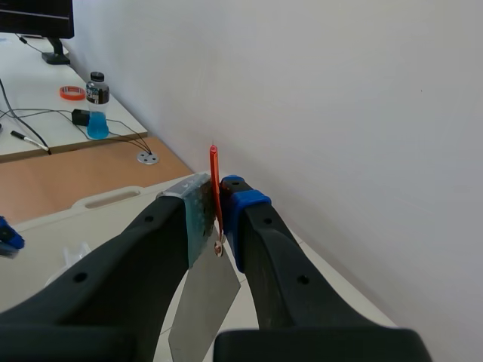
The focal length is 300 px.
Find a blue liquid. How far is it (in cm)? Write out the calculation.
Location: (98, 131)
Edge pixels: (97, 111), (97, 139)
Size in the image = 139 - 111 = 28 px
Physical size ≈ 9.2 cm
Depth = focal length · physical size / size in the image = 300 · 9.2 / 28 = 98.6 cm
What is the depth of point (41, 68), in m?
1.29
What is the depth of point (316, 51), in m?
0.62
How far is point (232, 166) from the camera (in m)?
0.89
